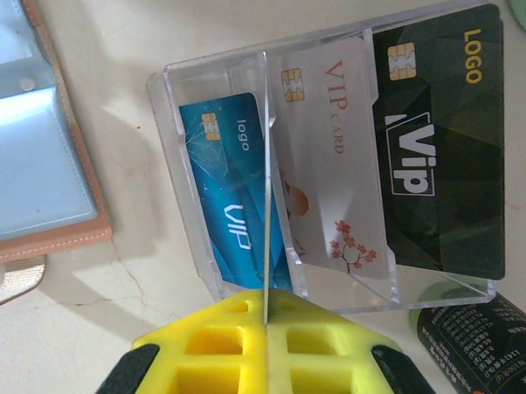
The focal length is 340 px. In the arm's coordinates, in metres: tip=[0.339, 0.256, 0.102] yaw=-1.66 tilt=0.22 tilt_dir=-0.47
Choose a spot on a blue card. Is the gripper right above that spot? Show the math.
Blue card: pixel (231, 210)
Going straight down, the gripper lands at: (255, 240)
Offset right in the image ≈ -0.009 m
Offset up in the image ≈ 0.010 m
Image right, in the arm's axes = (cos(yaw), sin(yaw)) = (cos(-1.66), sin(-1.66)) = (-0.089, -0.996)
Image up, in the arm's axes = (-sin(yaw), cos(yaw)) = (0.996, -0.089)
Move = offset right · image right + offset up · image up = -0.009 · (-0.089, -0.996) + 0.010 · (0.996, -0.089) = (0.011, 0.008) m
Goal = tip + move = (0.339, 0.256) + (0.011, 0.008) = (0.350, 0.264) m
Distance to move = √(0.011² + 0.008²) = 0.014 m
Lined up (within 0.02 m)? 0.014 < 0.02, so yes
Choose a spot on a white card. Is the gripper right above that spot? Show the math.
White card: pixel (328, 149)
Going straight down, the gripper lands at: (255, 240)
Offset right in the image ≈ 0.026 m
Offset up in the image ≈ 0.037 m
Image right, in the arm's axes = (cos(yaw), sin(yaw)) = (cos(-1.66), sin(-1.66)) = (-0.089, -0.996)
Image up, in the arm's axes = (-sin(yaw), cos(yaw)) = (0.996, -0.089)
Move = offset right · image right + offset up · image up = 0.026 · (-0.089, -0.996) + 0.037 · (0.996, -0.089) = (0.035, -0.029) m
Goal = tip + move = (0.339, 0.256) + (0.035, -0.029) = (0.374, 0.227) m
Distance to move = √(0.035² + (-0.029)²) = 0.045 m
Lined up (within 0.02 m)? 0.045 ≥ 0.02, so no
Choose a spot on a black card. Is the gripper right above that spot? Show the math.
Black card: pixel (441, 149)
Going straight down, the gripper lands at: (255, 240)
Offset right in the image ≈ 0.060 m
Offset up in the image ≈ 0.039 m
Image right, in the arm's axes = (cos(yaw), sin(yaw)) = (cos(-1.66), sin(-1.66)) = (-0.089, -0.996)
Image up, in the arm's axes = (-sin(yaw), cos(yaw)) = (0.996, -0.089)
Move = offset right · image right + offset up · image up = 0.060 · (-0.089, -0.996) + 0.039 · (0.996, -0.089) = (0.034, -0.063) m
Goal = tip + move = (0.339, 0.256) + (0.034, -0.063) = (0.373, 0.193) m
Distance to move = √(0.034² + (-0.063)²) = 0.072 m
Lined up (within 0.02 m)? 0.072 ≥ 0.02, so no
